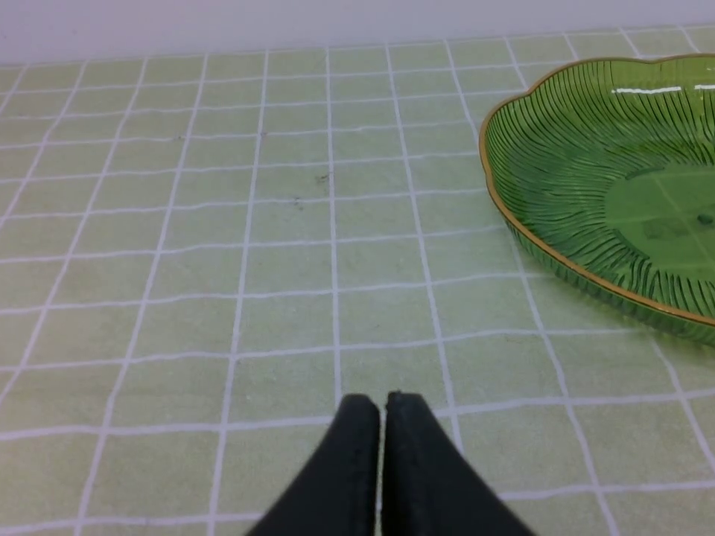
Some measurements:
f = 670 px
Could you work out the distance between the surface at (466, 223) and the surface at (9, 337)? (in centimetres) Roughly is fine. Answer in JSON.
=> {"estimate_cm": 25}
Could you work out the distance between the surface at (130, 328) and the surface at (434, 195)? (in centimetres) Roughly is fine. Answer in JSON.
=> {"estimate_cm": 19}
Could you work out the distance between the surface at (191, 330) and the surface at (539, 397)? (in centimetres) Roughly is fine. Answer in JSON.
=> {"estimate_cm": 17}
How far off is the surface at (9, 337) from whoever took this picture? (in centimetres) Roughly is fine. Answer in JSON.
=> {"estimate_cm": 34}
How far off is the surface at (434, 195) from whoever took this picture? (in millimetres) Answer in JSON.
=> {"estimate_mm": 411}
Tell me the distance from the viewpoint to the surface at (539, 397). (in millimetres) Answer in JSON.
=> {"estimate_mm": 294}
